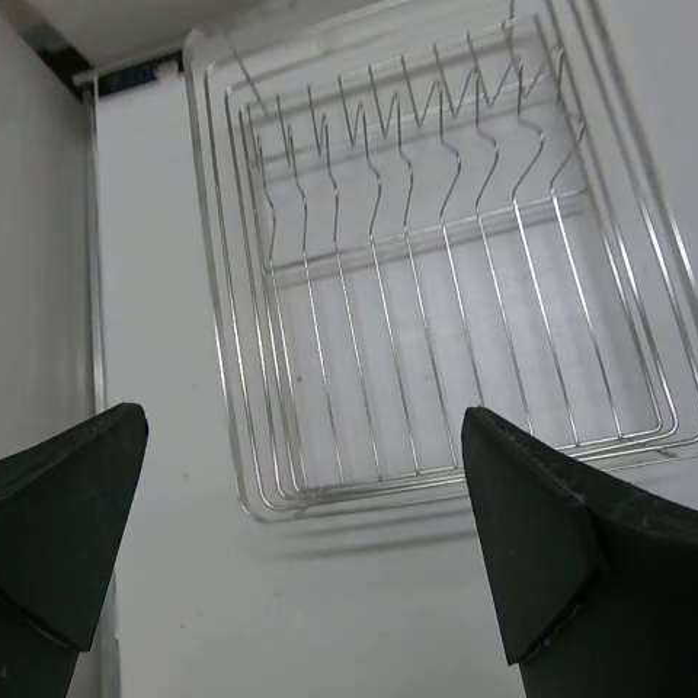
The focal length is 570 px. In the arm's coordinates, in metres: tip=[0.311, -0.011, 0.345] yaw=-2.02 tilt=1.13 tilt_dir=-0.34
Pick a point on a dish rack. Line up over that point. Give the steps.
Dish rack: pixel (442, 236)
Spot straight below the gripper: (410, 467)
Error right in the picture ~ 0.035 m
Error up in the picture ~ 0.196 m
Picture right, in the arm's axes = (cos(yaw), sin(yaw)) = (cos(-2.02), sin(-2.02)) = (-0.434, -0.901)
Picture up, in the arm's axes = (-sin(yaw), cos(yaw)) = (0.901, -0.434)
Move = error right * picture right + error up * picture up = 0.035 * (-0.434, -0.901) + 0.196 * (0.901, -0.434) = (0.161, -0.117) m
Goal = tip + move = (0.311, -0.011) + (0.161, -0.117) = (0.472, -0.128) m
Distance to move = sqrt(0.161**2 + (-0.117)**2) = 0.199 m
Already lined up (within 0.02 m)? 0.199 >= 0.02, so no
